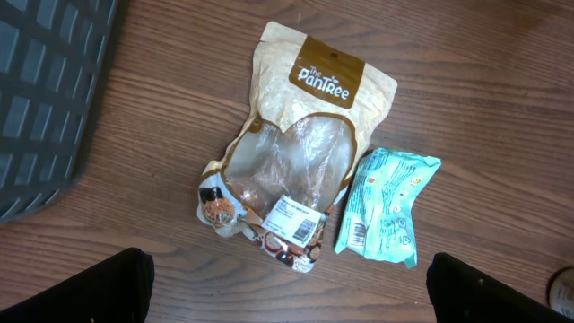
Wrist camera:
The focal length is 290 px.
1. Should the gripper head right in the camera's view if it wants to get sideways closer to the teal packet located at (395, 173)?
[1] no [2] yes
2
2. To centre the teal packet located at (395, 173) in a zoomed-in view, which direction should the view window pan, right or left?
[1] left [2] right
2
